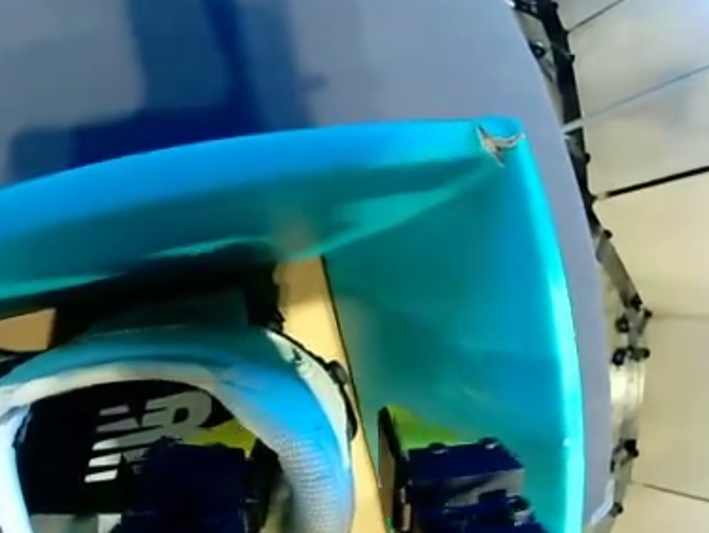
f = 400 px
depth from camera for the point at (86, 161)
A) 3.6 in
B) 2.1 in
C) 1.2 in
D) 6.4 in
D

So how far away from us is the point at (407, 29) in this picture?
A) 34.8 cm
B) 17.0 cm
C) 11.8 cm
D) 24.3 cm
D

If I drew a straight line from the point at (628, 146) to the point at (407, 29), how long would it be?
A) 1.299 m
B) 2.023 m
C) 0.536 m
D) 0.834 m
A

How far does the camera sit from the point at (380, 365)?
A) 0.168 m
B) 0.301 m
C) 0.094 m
A

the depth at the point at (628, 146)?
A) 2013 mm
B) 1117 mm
B

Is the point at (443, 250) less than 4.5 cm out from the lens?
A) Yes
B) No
B

